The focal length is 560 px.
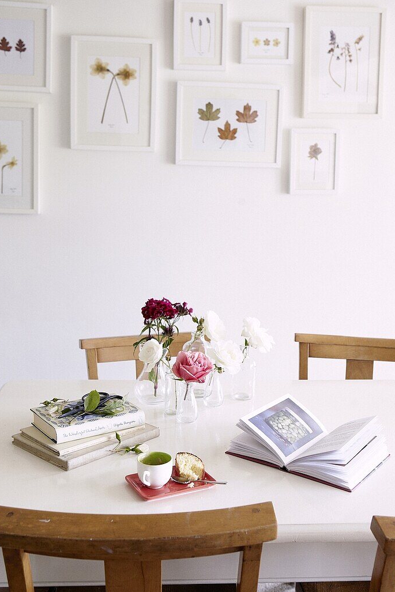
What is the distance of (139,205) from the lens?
263 cm

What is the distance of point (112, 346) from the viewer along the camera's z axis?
1.91 metres

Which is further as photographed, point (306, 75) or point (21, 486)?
point (306, 75)

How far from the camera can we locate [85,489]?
108cm

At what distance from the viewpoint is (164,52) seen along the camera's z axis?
2.54 meters

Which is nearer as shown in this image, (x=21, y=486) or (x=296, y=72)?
(x=21, y=486)

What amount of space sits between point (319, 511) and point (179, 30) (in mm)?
2198

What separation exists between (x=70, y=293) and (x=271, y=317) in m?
0.98

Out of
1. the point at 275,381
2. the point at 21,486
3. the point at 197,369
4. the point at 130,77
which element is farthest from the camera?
the point at 130,77

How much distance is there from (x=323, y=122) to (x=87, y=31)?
3.82ft

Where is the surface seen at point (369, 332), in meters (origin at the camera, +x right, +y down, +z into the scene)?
(0.87, 0.18, 2.82)

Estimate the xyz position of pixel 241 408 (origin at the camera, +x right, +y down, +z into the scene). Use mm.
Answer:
(120, 309, 1536)

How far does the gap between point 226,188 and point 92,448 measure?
67.3 inches

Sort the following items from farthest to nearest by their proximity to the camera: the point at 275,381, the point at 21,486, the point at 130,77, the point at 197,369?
the point at 130,77
the point at 275,381
the point at 197,369
the point at 21,486

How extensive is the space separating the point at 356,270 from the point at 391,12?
3.99 feet

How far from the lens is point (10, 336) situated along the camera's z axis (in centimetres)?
266

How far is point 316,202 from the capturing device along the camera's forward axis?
2704 mm

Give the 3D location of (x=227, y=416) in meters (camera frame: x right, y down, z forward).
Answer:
(0.08, 0.32, 1.47)

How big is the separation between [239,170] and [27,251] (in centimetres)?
106

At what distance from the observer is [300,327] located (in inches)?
110

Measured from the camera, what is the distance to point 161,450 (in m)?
1.26

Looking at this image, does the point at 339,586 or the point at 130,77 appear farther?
the point at 130,77

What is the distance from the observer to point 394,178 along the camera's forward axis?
107 inches
